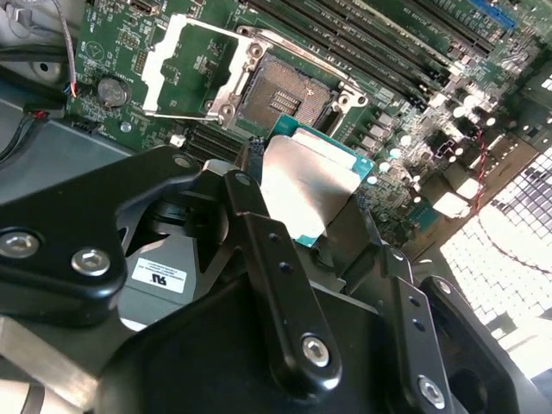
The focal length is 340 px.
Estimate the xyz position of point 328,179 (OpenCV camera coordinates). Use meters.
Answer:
(0.023, -0.011, 0.147)

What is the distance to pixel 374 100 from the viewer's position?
24.6 cm

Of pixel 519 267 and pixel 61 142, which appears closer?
pixel 519 267

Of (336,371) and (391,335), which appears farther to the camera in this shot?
(391,335)

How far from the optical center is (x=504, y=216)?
0.782 ft

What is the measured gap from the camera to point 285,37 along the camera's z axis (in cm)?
22.1

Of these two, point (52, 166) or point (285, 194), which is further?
point (52, 166)

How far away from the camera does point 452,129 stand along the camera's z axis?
10.14 inches

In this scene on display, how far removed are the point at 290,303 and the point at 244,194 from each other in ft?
0.144

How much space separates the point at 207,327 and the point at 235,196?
0.149 ft

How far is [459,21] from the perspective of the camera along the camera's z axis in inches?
8.35

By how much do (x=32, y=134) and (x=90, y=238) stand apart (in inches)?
7.78

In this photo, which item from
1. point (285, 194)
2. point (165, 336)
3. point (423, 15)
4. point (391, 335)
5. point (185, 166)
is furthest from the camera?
point (423, 15)

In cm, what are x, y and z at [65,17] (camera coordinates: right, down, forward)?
(-14.4, -12.9, 23.2)

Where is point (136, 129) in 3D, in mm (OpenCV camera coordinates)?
(-107, -58, 263)

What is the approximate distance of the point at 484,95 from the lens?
24.2cm

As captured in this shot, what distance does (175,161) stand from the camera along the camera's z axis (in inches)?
4.05

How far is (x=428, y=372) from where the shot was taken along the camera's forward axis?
0.236 ft

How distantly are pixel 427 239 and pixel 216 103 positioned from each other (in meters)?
0.207

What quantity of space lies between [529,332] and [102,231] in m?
0.219

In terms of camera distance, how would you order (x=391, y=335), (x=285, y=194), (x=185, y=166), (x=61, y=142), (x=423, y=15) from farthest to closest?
(x=61, y=142) > (x=423, y=15) > (x=285, y=194) > (x=185, y=166) > (x=391, y=335)

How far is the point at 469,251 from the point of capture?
252mm
